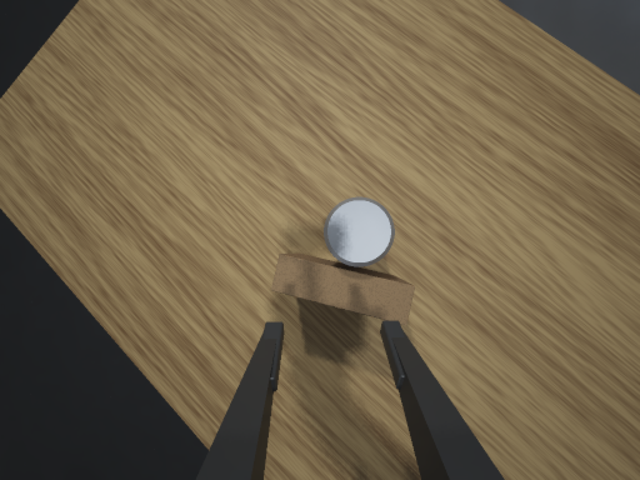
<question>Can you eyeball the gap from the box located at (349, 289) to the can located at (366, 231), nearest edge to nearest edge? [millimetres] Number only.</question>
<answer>5</answer>
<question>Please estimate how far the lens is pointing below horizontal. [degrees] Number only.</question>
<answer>82</answer>
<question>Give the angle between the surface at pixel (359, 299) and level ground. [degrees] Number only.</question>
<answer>0</answer>
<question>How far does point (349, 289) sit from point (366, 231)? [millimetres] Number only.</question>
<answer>60</answer>
